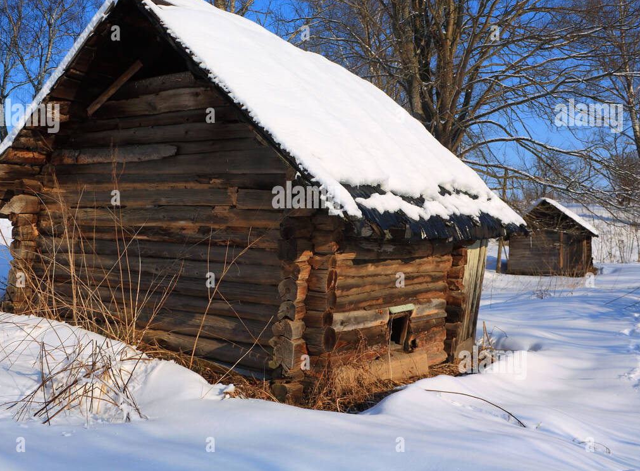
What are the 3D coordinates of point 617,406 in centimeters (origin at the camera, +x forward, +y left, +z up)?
(625, -346, -199)

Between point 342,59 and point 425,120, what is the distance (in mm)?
3084

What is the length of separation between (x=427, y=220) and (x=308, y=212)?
1.42 m

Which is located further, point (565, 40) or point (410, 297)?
point (565, 40)

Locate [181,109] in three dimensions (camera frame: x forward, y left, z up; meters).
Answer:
(5.96, 1.59, 1.44)

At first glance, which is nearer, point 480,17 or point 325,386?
point 325,386

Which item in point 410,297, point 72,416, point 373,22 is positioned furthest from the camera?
point 373,22

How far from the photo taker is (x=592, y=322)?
37.6 ft

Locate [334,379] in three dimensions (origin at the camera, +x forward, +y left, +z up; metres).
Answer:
(5.23, -0.14, -1.42)

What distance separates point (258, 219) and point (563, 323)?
8.49m

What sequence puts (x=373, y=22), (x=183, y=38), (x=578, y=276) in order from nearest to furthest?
(x=183, y=38), (x=373, y=22), (x=578, y=276)

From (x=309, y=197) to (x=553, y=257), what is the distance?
20.7m

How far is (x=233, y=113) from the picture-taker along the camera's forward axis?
18.0 feet

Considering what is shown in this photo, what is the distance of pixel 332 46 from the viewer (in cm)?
1565

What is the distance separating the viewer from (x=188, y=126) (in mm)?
5871

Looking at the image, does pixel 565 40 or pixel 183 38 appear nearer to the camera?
pixel 183 38

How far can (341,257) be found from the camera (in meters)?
5.45

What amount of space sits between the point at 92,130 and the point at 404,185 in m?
4.10

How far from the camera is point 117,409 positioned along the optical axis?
3871 millimetres

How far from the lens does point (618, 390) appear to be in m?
6.89

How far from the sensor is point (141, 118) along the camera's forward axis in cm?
635

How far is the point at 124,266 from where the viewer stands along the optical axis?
21.2 ft

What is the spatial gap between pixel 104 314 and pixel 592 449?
14.4 ft
